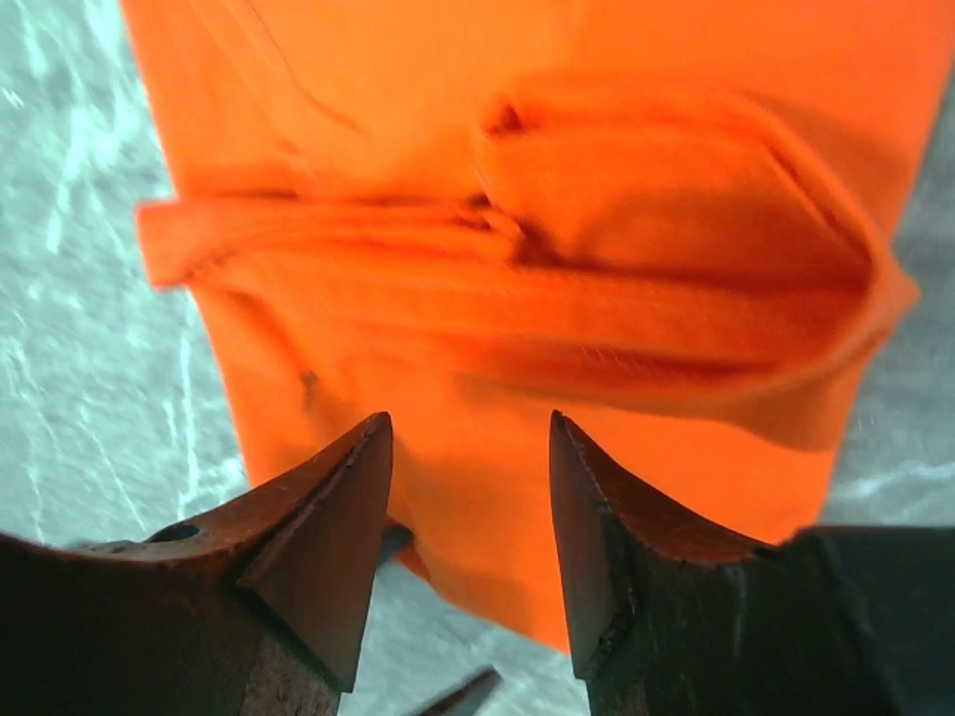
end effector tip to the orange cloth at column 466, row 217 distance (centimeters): 5.3
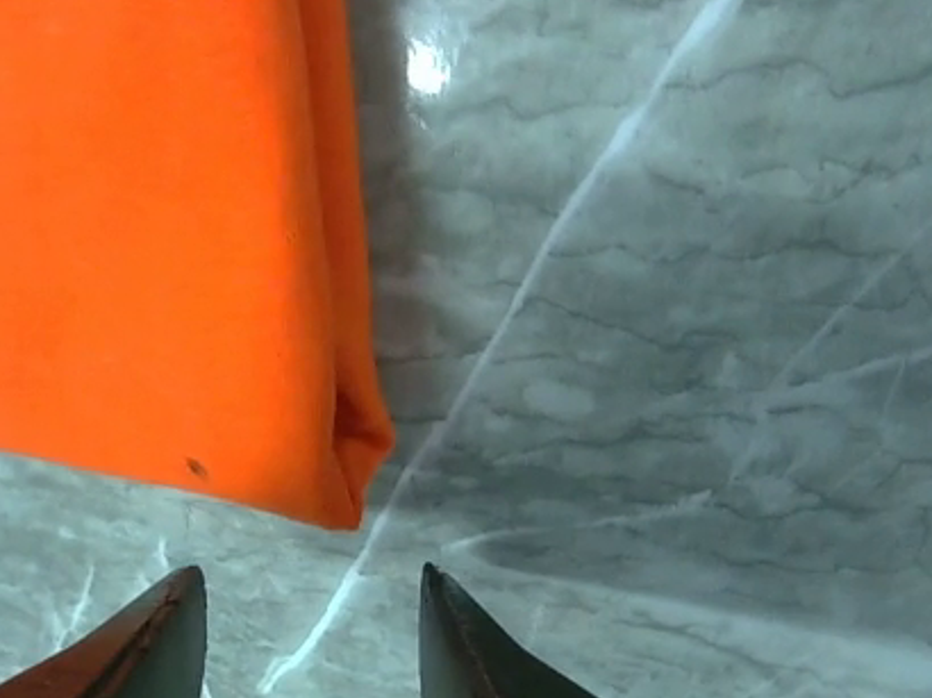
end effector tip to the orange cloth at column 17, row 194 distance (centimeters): 7.5
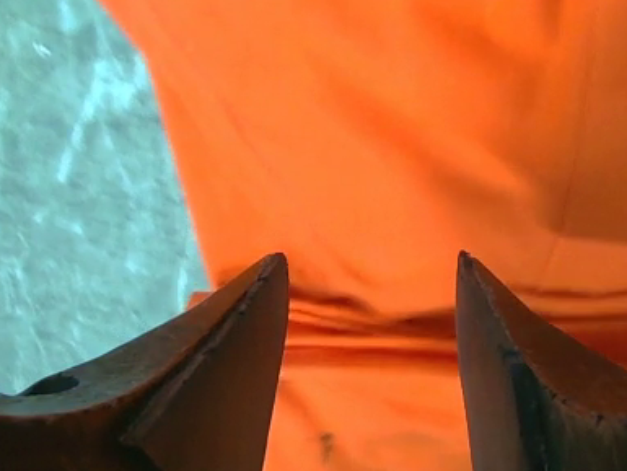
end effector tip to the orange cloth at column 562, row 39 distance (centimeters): 7.2
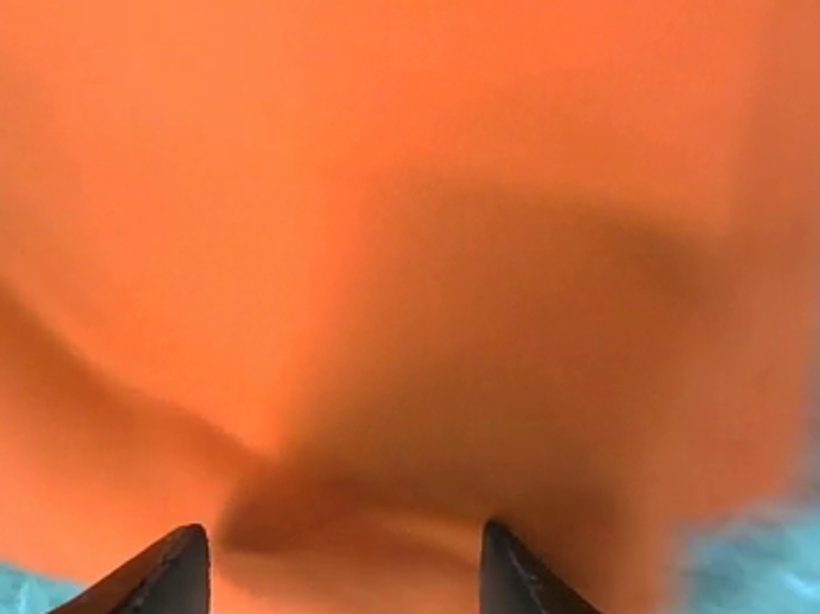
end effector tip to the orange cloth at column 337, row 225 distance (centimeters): 5.2
